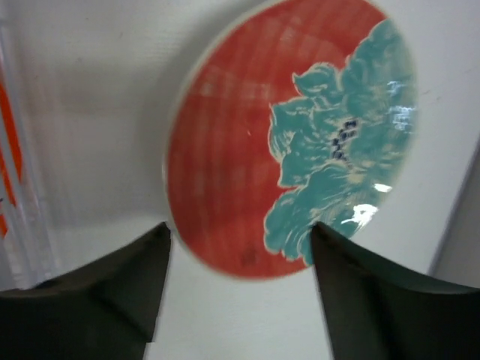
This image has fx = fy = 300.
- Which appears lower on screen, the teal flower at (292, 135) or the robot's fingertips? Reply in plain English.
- In the frame, the robot's fingertips appear lower than the teal flower at (292, 135).
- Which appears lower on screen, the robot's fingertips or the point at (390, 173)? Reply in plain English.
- In the image, the robot's fingertips appear lower than the point at (390, 173).
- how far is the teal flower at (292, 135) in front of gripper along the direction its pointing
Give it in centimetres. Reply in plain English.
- Projected onto the approach axis, the distance from the fingertips to the teal flower at (292, 135) comes to 9.0 centimetres.
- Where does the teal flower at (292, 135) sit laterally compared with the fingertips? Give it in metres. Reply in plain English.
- For the fingers to line up with the teal flower at (292, 135), the hand should shift 0.039 metres to the right.
